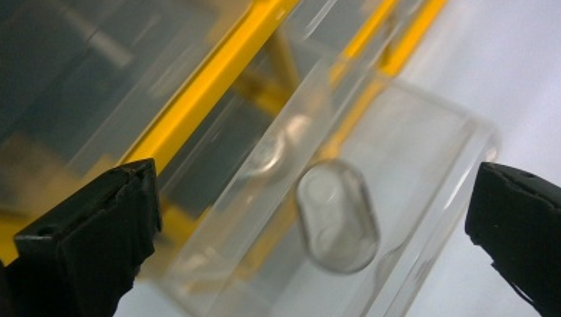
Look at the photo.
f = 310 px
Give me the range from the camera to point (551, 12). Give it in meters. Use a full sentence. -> Seen from the camera, point (551, 12) lies at a depth of 0.326 meters.
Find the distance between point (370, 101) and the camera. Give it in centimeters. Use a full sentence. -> The range from the camera to point (370, 101) is 31.9 centimeters.
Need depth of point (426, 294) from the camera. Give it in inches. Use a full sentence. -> The camera is separated from point (426, 294) by 10.3 inches.
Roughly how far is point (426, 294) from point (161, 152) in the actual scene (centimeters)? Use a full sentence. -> A string stretched from point (426, 294) to point (161, 152) would measure 25.2 centimeters.
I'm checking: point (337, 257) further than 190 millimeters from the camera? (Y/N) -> Y
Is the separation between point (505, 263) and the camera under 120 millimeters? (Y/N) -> Y
